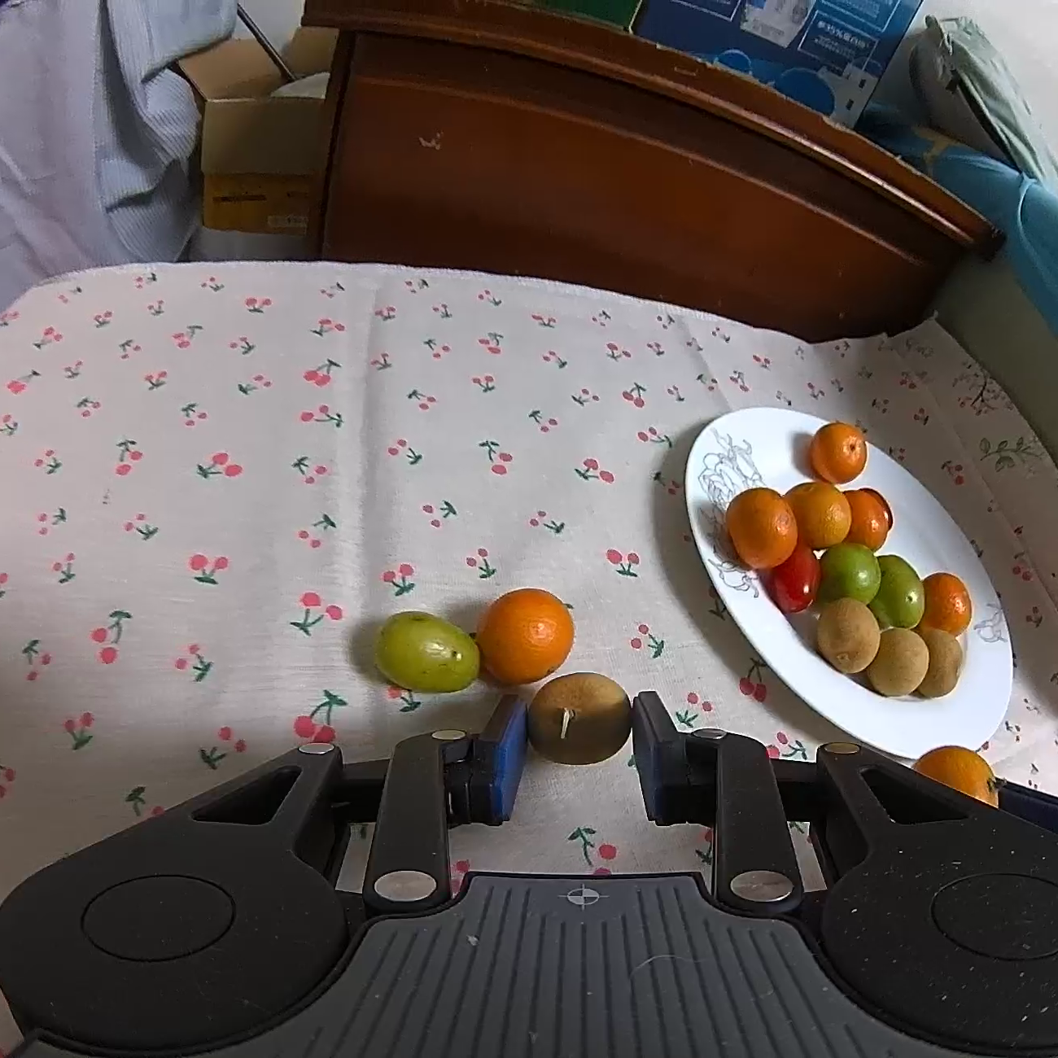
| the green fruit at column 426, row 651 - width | 32 mm. |
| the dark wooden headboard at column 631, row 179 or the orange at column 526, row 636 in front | The orange. |
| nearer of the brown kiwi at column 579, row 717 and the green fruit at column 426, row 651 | The brown kiwi. |
